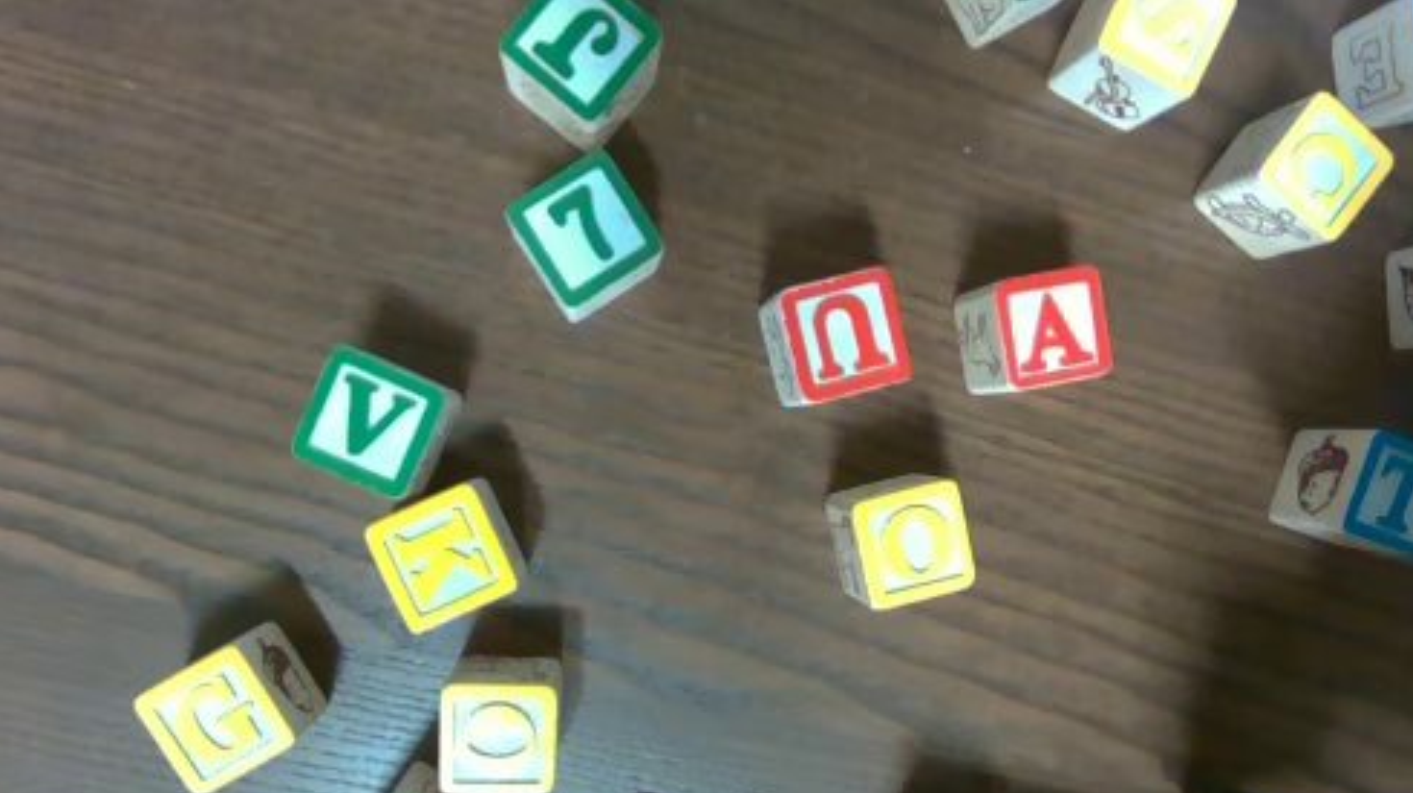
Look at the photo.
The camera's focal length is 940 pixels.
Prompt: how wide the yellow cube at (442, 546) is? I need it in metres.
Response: 0.034 metres.

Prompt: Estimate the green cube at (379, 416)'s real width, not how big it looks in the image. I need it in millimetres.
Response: 32 millimetres.

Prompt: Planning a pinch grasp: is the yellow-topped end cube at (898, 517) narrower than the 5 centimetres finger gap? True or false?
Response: True.

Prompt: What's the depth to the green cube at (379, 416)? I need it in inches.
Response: 9.1 inches.

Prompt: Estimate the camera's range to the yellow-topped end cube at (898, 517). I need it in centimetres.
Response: 24.8 centimetres.

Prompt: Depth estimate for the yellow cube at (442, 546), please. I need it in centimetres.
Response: 23.6 centimetres.

